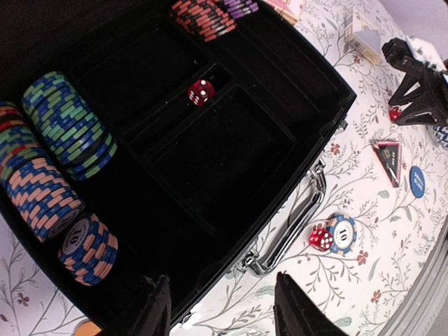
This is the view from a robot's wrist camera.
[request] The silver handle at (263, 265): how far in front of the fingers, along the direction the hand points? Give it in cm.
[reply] 6.2
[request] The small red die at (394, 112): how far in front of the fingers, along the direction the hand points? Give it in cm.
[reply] 22.4
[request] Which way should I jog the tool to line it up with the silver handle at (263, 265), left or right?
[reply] right
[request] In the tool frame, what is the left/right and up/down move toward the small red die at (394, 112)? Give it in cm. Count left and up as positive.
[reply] -25.0, 3.6
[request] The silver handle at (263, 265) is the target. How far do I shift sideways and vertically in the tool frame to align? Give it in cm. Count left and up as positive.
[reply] -3.2, -6.0
